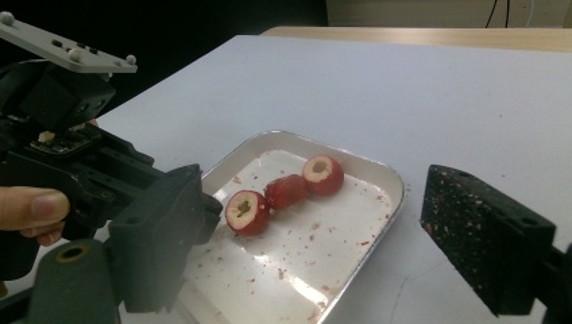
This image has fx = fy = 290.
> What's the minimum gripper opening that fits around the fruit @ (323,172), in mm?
29 mm.
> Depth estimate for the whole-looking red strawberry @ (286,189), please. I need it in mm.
197 mm.
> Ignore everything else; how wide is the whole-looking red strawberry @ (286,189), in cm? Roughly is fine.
2 cm.
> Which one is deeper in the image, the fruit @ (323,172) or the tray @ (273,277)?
The fruit.
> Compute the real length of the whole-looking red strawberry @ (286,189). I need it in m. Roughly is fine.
0.03 m.
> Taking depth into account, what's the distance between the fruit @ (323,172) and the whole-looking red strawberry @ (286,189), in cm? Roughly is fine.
3 cm.
